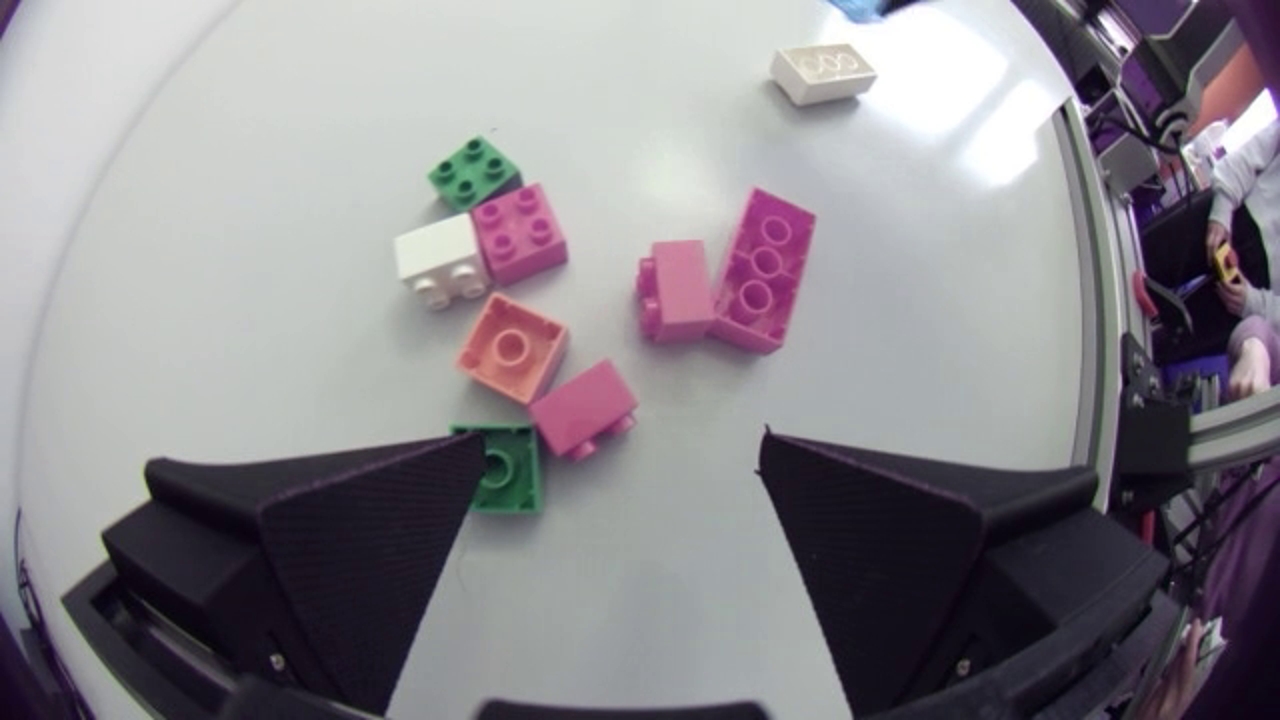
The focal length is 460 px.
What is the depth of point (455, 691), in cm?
13.7
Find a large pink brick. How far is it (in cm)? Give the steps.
Pixel: (761, 271)
Endpoints: (728, 262), (798, 281)
Apparent size = √((798 - 728)² + (281 - 262)²) = 73 px
Real size ≈ 3.0 cm
Depth = focal length × real size / apparent size = 460 × 3.0 / 73 = 18.9 cm
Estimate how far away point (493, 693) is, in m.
0.138
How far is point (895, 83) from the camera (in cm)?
24.3
